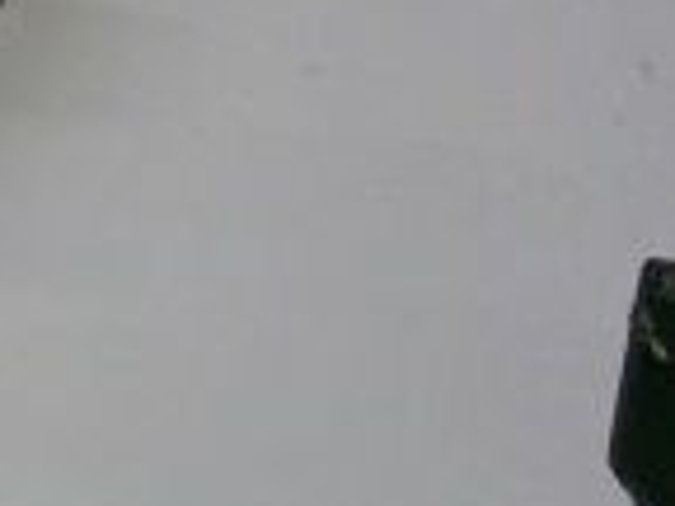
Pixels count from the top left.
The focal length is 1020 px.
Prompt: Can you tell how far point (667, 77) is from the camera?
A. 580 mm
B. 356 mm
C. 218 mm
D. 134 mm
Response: B

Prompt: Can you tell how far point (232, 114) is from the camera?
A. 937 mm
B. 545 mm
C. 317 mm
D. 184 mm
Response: C

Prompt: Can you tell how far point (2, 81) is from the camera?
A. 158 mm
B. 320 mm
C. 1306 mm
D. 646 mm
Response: B

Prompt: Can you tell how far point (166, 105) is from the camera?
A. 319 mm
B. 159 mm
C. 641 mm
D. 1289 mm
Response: A

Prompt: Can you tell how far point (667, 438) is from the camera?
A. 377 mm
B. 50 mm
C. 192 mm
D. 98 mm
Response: D

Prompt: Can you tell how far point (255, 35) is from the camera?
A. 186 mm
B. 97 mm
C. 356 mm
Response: C

